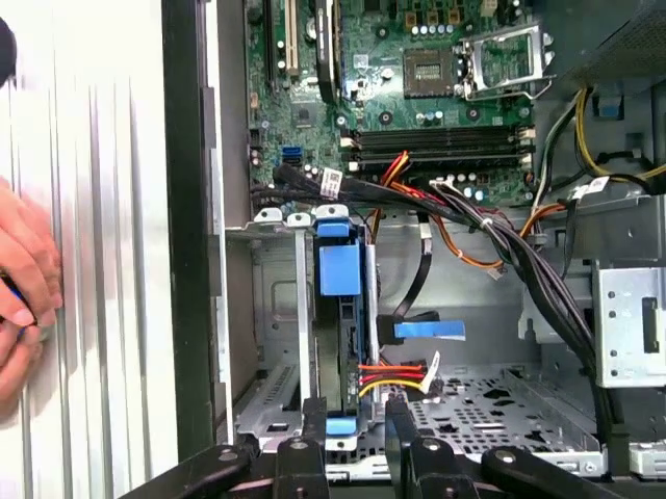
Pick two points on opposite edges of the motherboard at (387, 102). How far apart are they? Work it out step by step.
Physical span ≈ 24.2 cm
Edge pixels: (249, 102), (530, 102)
Apparent span = 530 - 249 = 281 px
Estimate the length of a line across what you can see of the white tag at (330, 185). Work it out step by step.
Physical span ≈ 2.2 cm
Edge pixels: (328, 198), (334, 169)
Apparent span = √((334 - 328)² + (198 - 169)²) = 30 px
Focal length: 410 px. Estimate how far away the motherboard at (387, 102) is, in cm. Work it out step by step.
Distance from the camera = focal length × physical span / apparent span = 410 × 24.2 / 281 = 35.3 cm
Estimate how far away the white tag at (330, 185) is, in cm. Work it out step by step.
Distance from the camera = focal length × physical span / apparent span = 410 × 2.2 / 30 = 30.1 cm
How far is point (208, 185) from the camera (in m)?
0.21
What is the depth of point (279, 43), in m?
0.35
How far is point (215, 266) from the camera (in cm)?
21.1
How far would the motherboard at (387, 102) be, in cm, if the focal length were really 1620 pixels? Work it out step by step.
Distance from the camera = focal length × physical span / apparent span = 1620 × 24.2 / 281 = 139.5 cm
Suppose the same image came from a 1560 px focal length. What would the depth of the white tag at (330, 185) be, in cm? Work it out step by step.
Distance from the camera = focal length × physical span / apparent span = 1560 × 2.2 / 30 = 114.4 cm
